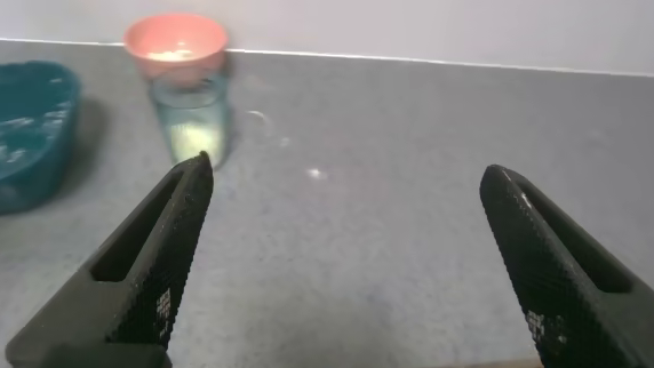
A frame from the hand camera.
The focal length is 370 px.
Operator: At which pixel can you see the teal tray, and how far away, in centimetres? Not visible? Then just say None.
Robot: [4, 134], 46.0 centimetres
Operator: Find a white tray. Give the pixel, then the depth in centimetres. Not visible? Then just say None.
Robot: None
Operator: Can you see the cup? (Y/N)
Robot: Y
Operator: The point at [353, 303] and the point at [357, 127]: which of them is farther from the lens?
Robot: the point at [357, 127]
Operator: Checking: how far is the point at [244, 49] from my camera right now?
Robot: 67.9 centimetres
